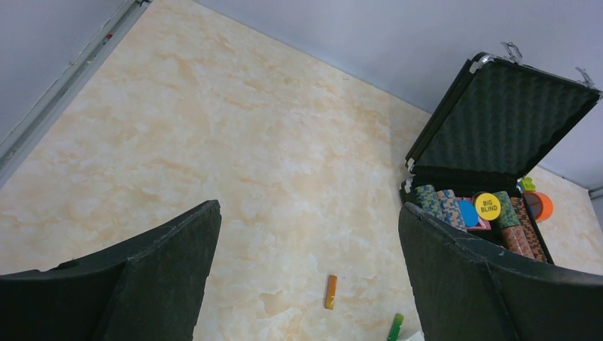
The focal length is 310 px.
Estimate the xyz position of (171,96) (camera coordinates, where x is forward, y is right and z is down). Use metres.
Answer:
(0.454, -0.201, -0.109)

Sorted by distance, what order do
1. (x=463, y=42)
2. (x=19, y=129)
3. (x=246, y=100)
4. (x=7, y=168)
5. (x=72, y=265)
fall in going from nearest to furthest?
1. (x=72, y=265)
2. (x=7, y=168)
3. (x=19, y=129)
4. (x=246, y=100)
5. (x=463, y=42)

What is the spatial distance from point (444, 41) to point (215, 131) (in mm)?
446

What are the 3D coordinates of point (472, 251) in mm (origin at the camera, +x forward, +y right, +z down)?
(87, 47, 23)

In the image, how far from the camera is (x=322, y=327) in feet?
1.286

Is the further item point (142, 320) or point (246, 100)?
point (246, 100)

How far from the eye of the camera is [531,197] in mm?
623

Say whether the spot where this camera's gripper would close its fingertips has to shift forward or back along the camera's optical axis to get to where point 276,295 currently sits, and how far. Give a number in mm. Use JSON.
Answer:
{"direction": "forward", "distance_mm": 239}

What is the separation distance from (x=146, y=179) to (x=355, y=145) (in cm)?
34.2

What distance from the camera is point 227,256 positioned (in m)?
0.385

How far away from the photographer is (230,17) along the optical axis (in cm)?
58.4

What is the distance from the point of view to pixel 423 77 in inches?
25.26

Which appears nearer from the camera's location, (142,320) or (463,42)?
(142,320)

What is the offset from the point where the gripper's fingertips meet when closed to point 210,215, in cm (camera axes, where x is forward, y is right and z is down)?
(-1.3, -4.3, 0.1)

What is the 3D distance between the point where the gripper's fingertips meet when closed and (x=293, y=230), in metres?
0.295

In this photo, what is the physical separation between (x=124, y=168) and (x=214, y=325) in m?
0.222

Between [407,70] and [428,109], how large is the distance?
0.356ft

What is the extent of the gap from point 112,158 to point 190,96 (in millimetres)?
144

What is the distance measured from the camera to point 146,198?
1.243 feet

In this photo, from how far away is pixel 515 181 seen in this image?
62.6 centimetres

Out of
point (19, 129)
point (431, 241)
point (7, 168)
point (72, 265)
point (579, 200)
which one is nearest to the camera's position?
point (72, 265)

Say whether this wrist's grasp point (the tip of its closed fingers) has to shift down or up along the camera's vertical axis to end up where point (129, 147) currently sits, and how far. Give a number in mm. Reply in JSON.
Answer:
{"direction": "up", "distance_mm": 50}

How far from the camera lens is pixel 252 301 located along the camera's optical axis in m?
0.374

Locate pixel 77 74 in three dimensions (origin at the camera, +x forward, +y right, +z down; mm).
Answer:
(422, -319, -133)

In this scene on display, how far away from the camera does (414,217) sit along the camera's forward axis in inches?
4.95

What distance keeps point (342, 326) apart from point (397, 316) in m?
0.090

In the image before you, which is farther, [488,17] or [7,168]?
[488,17]
